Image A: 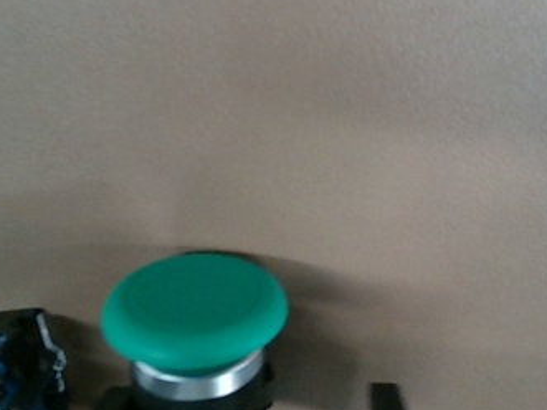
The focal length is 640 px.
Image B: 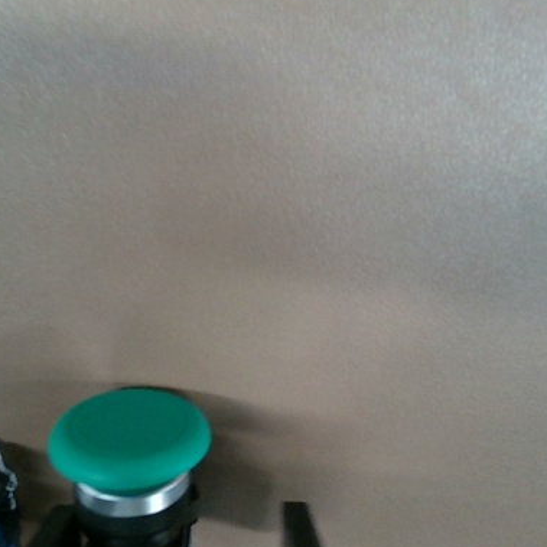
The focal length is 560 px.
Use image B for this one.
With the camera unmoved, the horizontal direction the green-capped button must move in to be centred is right.
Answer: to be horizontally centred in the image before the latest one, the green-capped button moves right.
